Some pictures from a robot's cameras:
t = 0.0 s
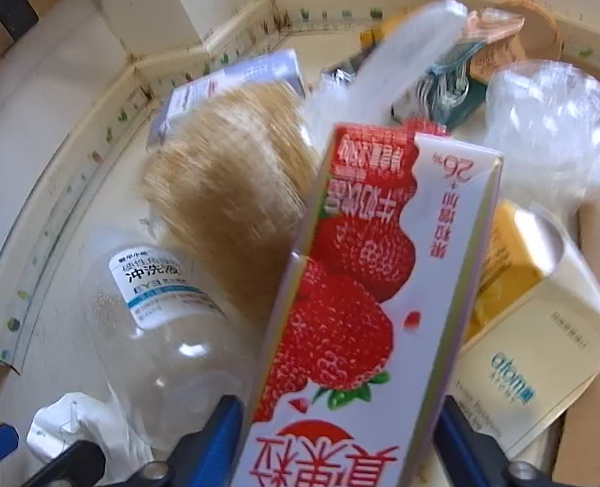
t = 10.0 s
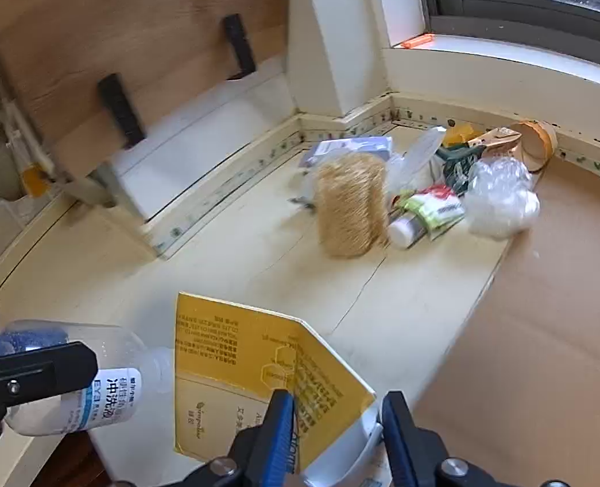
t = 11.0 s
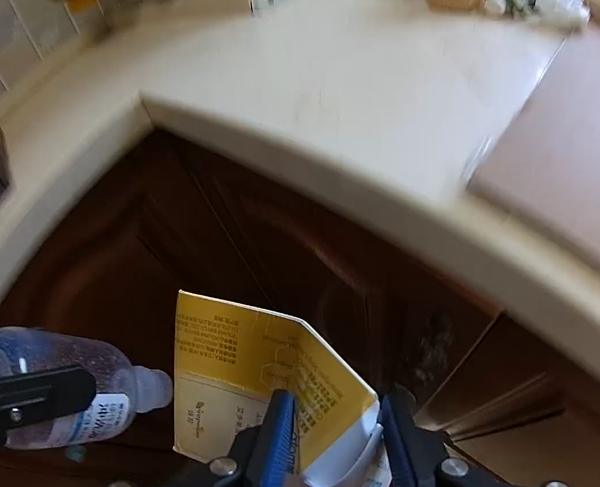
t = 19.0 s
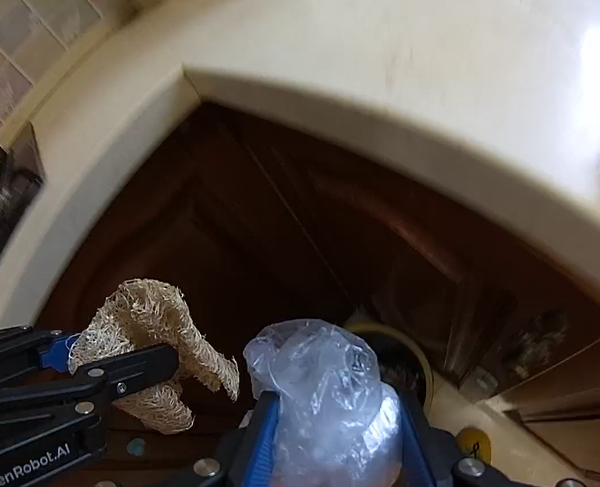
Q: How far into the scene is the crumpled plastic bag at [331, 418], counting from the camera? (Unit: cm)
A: That's 9.6 centimeters.
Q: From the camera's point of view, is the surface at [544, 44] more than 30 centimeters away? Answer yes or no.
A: no
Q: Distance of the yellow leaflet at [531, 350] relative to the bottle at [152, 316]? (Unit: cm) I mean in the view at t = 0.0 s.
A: I'd say 13.2 centimeters.
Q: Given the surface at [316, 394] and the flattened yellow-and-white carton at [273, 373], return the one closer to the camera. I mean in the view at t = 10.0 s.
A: That would be the surface at [316, 394].
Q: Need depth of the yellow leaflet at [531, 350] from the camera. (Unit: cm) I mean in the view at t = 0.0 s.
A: Roughly 10.3 centimeters from the viewpoint.
